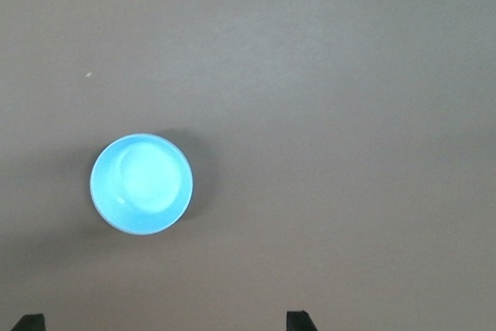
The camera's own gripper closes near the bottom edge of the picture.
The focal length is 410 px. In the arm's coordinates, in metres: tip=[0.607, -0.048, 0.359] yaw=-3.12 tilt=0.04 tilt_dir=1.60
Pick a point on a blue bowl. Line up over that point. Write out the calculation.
Blue bowl: pixel (140, 179)
Where the gripper would land: (182, 174)
Error right in the picture ≈ -0.053 m
Error up in the picture ≈ -0.006 m
Picture right, in the arm's axes = (cos(yaw), sin(yaw)) = (cos(-3.12), sin(-3.12)) = (-1.000, -0.022)
Picture up, in the arm's axes = (-sin(yaw), cos(yaw)) = (0.022, -1.000)
Move = error right * picture right + error up * picture up = -0.053 * (-1.000, -0.022) + (-0.006) * (0.022, -1.000) = (0.053, 0.007) m
New position = tip + move = (0.607, -0.048) + (0.053, 0.007) = (0.660, -0.041) m
Length of the move = sqrt(0.053^2 + 0.007^2) = 0.053 m
Already lined up (within 0.02 m)? 0.053 >= 0.02, so no
